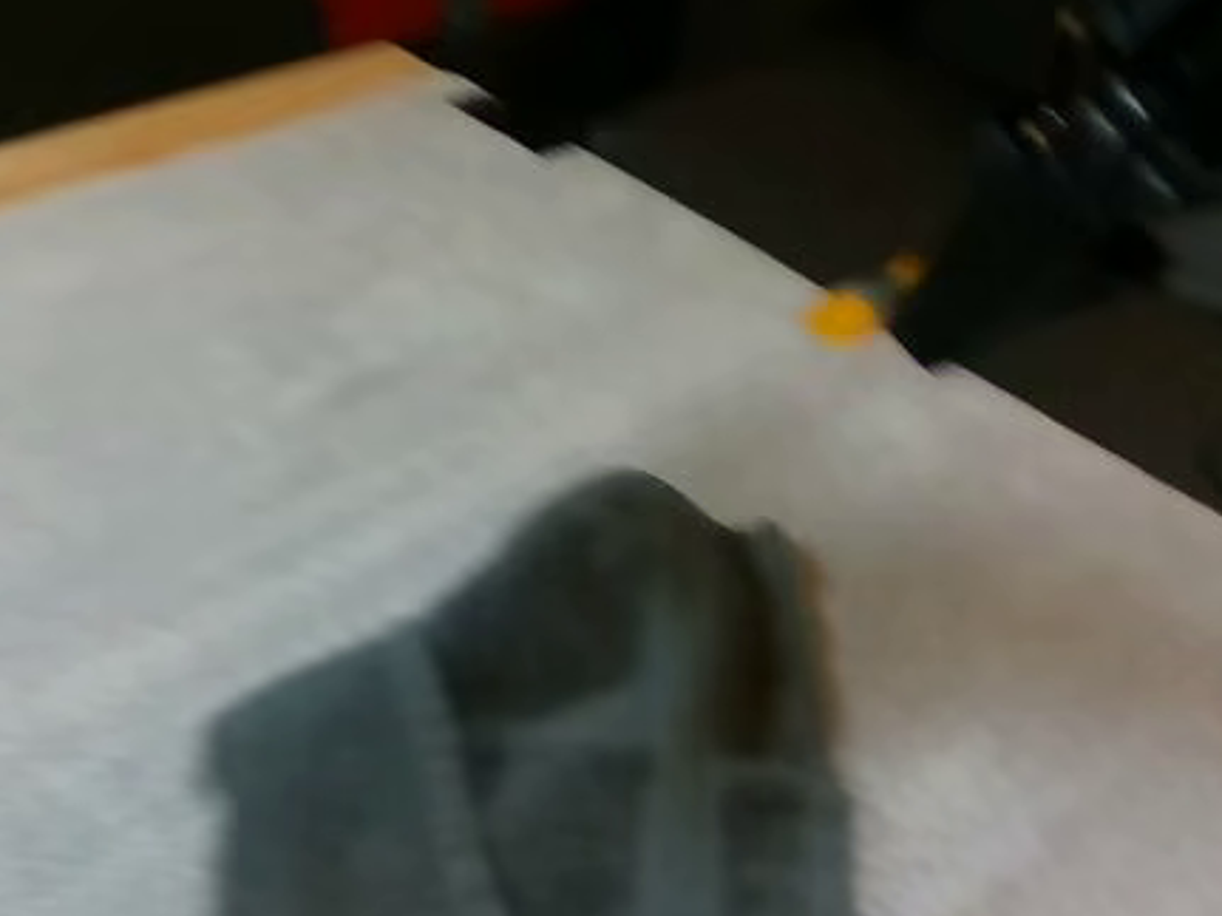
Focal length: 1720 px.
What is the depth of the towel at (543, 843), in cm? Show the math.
Real size ≈ 17.0 cm
Edges: (224, 850), (845, 838)
Apparent size = √((845 - 224)² + (850 - 838)²) = 621 px
Depth = focal length × real size / apparent size = 1720 × 17.0 / 621 = 47.1 cm
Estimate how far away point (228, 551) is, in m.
0.521
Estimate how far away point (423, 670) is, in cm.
49.9
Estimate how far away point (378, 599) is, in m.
0.519
